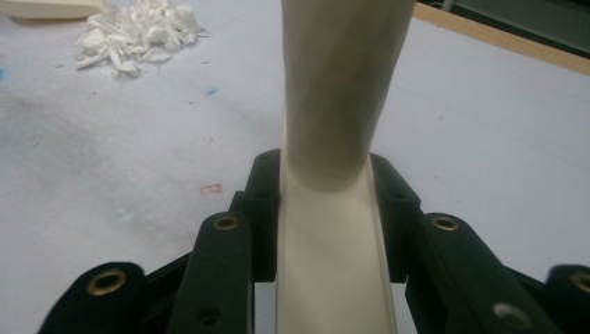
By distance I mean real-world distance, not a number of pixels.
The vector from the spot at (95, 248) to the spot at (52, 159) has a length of 0.086 m.
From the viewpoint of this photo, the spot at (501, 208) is 0.218 m away.
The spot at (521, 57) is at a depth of 0.344 m.
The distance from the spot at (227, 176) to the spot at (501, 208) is 0.200 m.
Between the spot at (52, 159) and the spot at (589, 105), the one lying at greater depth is the spot at (589, 105).
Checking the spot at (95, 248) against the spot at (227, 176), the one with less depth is the spot at (95, 248).
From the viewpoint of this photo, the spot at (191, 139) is 0.237 m away.
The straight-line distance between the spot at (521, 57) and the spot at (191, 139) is 0.372 m.
